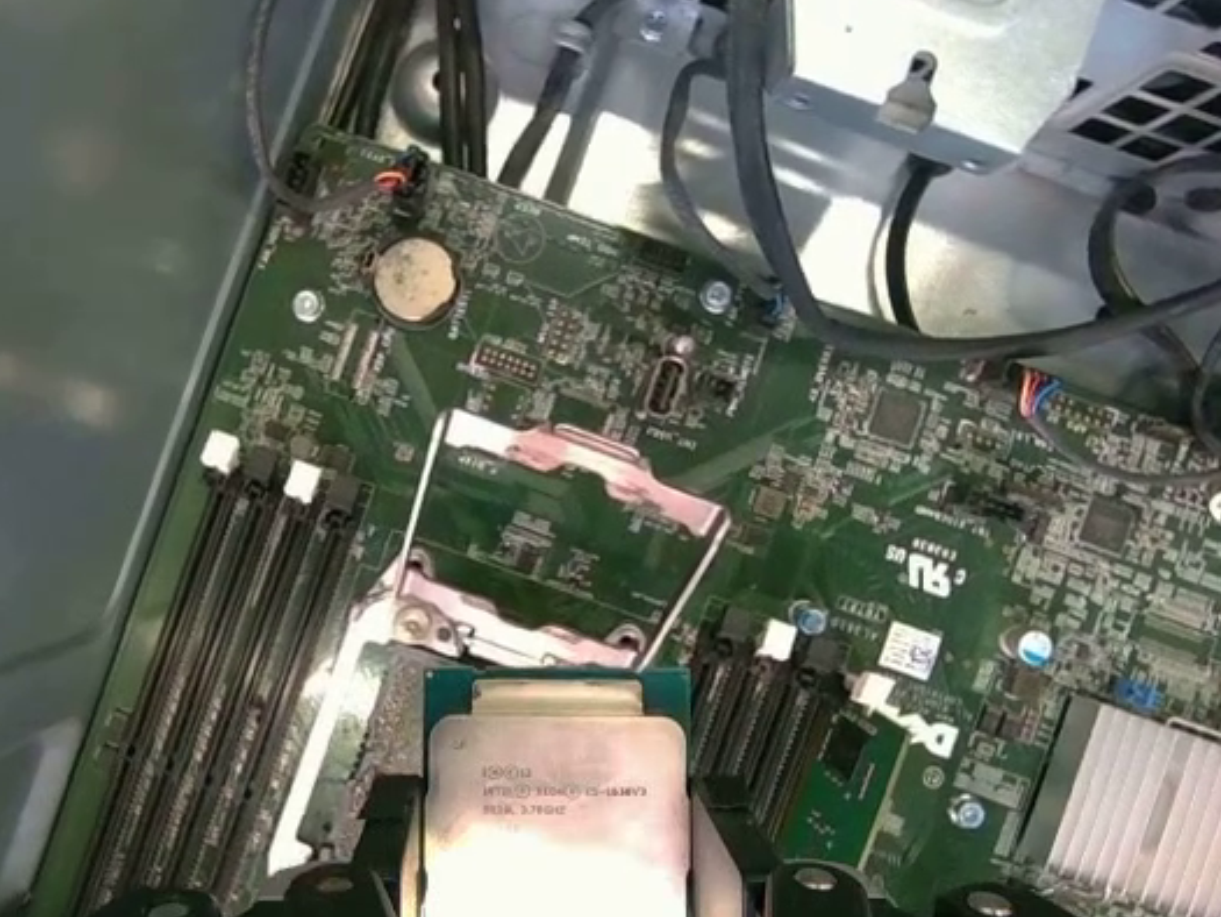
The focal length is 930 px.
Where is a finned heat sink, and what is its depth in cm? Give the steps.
Position in the image: (1145, 815)
Endpoints: (1117, 897), (1176, 730)
Size in pixels = sqrt((1176 - 1117)^2 + (897 - 730)^2) = 177 px
Actual size ≈ 4.2 cm
Distance from the camera = focal length * actual size / size in pixels = 930 * 4.2 / 177 = 22.1 cm
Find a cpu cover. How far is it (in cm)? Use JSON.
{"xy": [582, 459], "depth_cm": 22.5}
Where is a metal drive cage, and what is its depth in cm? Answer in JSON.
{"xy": [982, 3], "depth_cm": 14.6}
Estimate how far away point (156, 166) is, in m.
0.170
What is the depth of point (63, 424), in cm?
17.0
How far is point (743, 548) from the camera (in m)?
0.226
